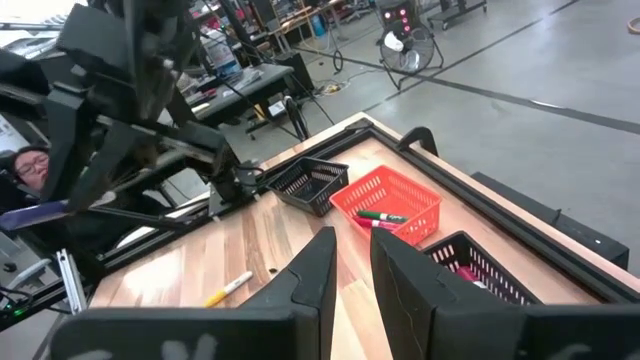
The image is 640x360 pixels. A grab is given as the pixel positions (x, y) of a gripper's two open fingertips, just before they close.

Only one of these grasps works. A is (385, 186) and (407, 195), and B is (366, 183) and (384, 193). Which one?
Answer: B

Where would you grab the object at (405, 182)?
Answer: [[376, 231], [404, 211]]

